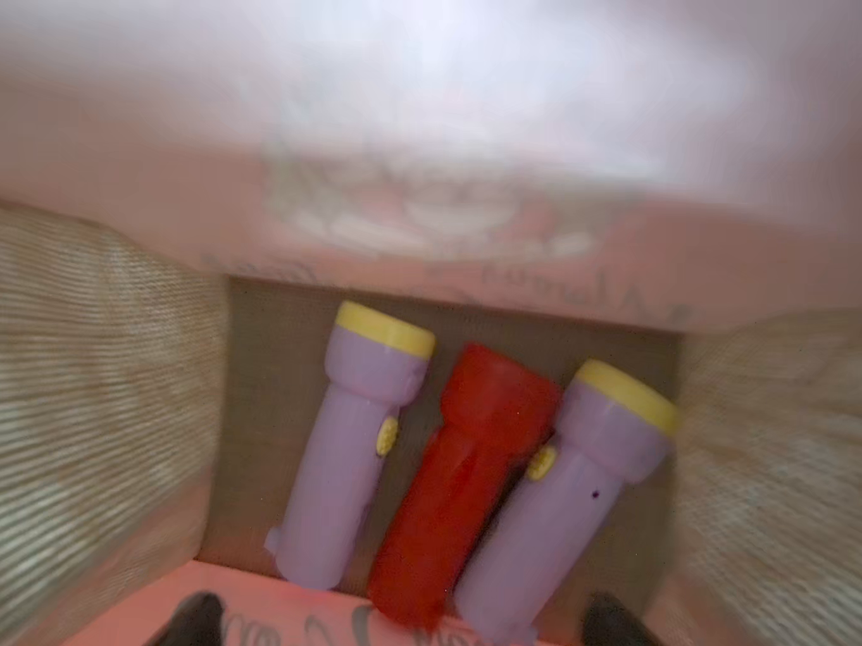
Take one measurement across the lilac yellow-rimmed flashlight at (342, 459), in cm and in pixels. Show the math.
Actual size ≈ 12.1 cm
Opposite edges: (301, 584), (390, 316)
Size in the image = sqrt((390 - 301)^2 + (584 - 316)^2) = 282 px
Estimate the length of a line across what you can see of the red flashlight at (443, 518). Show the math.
Actual size ≈ 11.7 cm
Opposite edges: (395, 621), (518, 363)
Size in the image = sqrt((518 - 395)^2 + (621 - 363)^2) = 286 px
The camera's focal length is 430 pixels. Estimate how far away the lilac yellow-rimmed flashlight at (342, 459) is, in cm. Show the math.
Distance = focal length * actual size / size in the image = 430 * 12.1 / 282 = 18.5 cm
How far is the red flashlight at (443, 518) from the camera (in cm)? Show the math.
Distance = focal length * actual size / size in the image = 430 * 11.7 / 286 = 17.6 cm
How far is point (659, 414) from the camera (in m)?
0.166
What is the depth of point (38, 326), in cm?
11.2
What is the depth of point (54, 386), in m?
0.115
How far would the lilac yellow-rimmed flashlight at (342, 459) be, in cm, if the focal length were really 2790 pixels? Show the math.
Distance = focal length * actual size / size in the image = 2790 * 12.1 / 282 = 119.7 cm
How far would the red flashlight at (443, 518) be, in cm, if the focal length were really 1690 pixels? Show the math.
Distance = focal length * actual size / size in the image = 1690 * 11.7 / 286 = 69.1 cm
